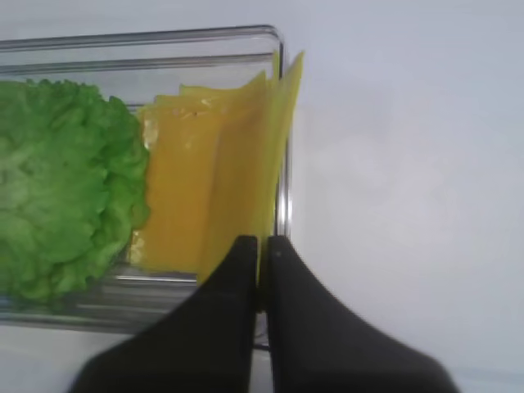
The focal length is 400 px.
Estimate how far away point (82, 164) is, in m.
0.212
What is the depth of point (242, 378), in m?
0.053
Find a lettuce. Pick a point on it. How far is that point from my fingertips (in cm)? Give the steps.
Where the fingertips would meet: pixel (262, 266), depth ≈ 12.2 cm
Lettuce: pixel (74, 153), depth ≈ 21.4 cm
Forward = object depth − fingertip depth = 21.4 − 12.2 = 9.2 cm
Right of the fingertips ≈ -10.1 cm
Down from the fingertips ≈ -4.1 cm
Total distance = √(forward² + right² + down²) = √(9.2² + (-10.1)² + (-4.1)²) = 14.3 cm
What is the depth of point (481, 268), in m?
0.207
